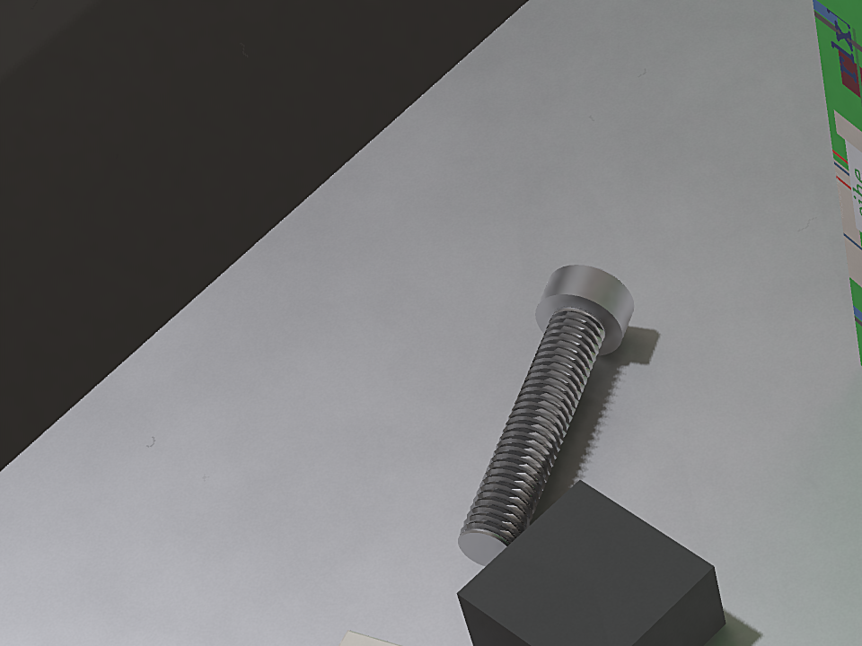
Operator: From where this photo was taken, how far away is the bolt near column 546, row 403? A rough figure will do.
Robot: 752 millimeters
Operator: Say the depth of the point at column 60, row 402. A rough figure will do.
Robot: 1199 millimeters
Operator: Can you tell how far the point at column 395, row 335 is from the camera? A rough figure will do.
Robot: 806 millimeters
Operator: What's the distance from my viewpoint to the point at column 583, row 386? A rough figure will do.
Robot: 764 millimeters
Operator: Tell me whether the point at column 3, row 18 is closer to the camera than the point at column 710, row 167. True or false?
Robot: False
Operator: Depth estimate for the point at column 260, row 405, please. A rough figure will do.
Robot: 798 millimeters
